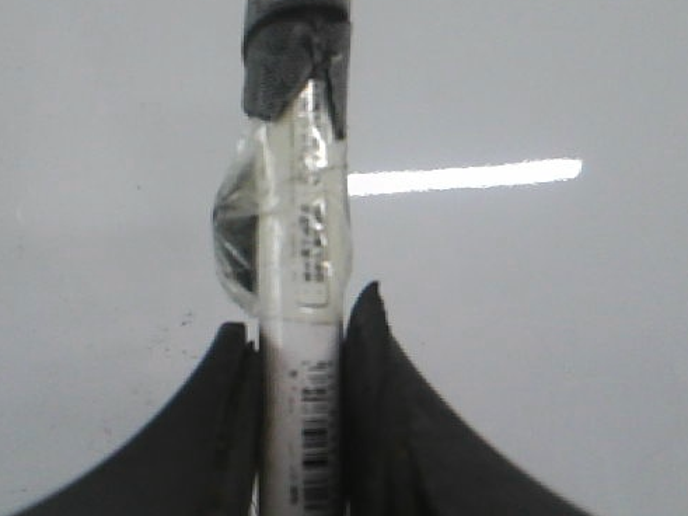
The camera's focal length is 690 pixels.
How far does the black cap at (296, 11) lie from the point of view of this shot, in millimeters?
107 millimeters

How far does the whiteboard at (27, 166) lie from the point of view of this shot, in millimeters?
299 millimeters

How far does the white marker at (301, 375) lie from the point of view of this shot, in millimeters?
104 millimeters

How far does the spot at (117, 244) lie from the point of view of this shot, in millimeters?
302 millimeters

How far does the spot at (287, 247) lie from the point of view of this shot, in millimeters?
105 millimeters

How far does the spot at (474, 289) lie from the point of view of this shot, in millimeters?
307 millimeters

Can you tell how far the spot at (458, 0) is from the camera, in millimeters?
305 millimeters

